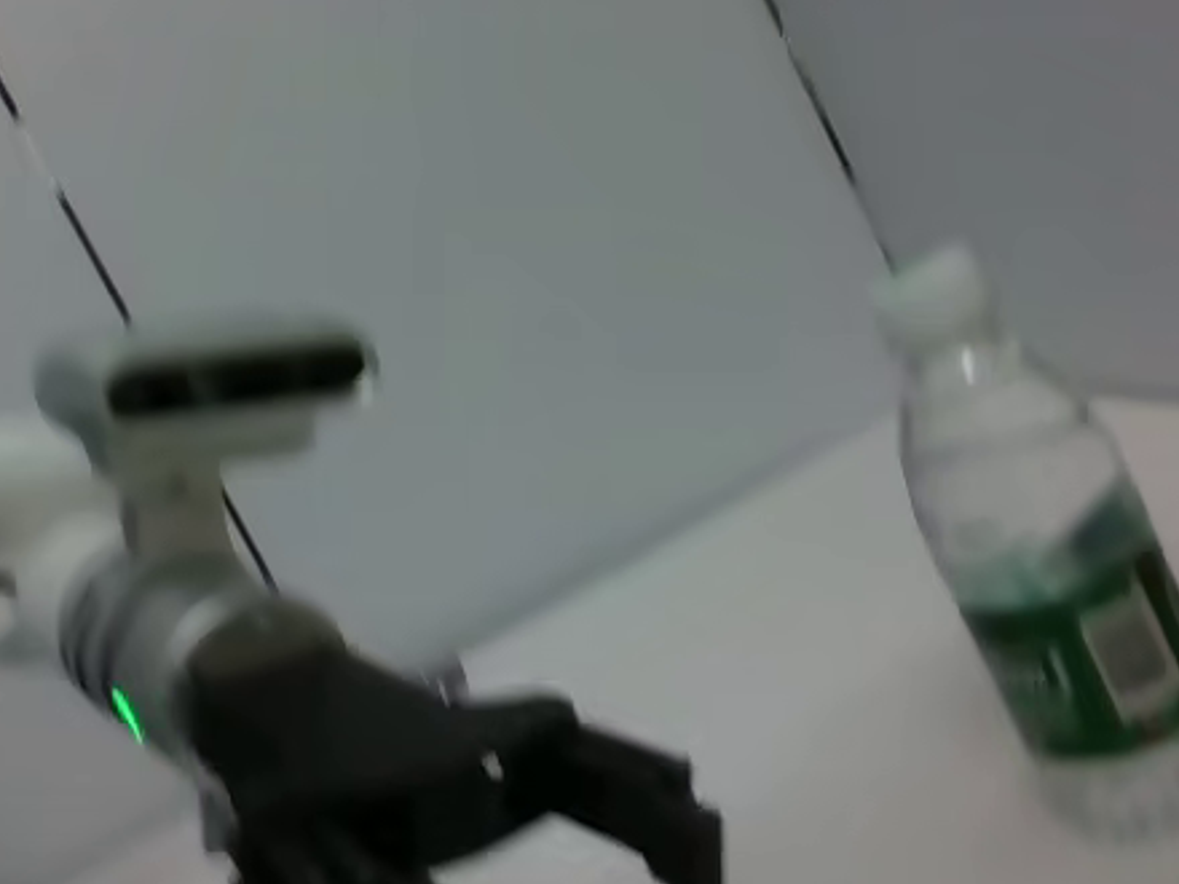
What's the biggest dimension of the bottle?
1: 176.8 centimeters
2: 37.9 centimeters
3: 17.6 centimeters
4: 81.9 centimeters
3
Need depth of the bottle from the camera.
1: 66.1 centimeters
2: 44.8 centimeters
2
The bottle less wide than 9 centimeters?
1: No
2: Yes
2
